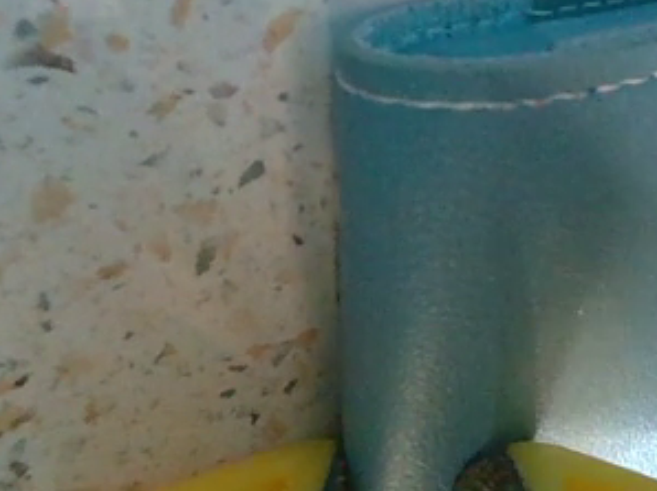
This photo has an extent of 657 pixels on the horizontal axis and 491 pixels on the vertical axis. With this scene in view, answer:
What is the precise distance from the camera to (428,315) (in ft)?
0.241

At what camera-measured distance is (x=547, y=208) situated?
71 mm

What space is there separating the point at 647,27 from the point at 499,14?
14 mm

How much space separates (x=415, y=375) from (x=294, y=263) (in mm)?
15

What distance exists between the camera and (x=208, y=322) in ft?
0.255

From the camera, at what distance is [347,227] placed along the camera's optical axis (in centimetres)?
7.4

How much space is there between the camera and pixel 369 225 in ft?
0.231

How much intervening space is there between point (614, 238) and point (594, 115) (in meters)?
0.014

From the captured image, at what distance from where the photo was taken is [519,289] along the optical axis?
0.247 feet

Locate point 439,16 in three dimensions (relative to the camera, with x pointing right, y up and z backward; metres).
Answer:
(0.010, 0.020, -0.072)

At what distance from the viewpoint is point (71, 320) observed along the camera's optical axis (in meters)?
0.071

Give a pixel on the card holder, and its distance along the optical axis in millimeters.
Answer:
(633, 214), 76 millimeters

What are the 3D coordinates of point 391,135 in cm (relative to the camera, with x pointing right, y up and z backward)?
(0.5, 0.8, -6.5)

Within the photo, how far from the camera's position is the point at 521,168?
6.7 cm
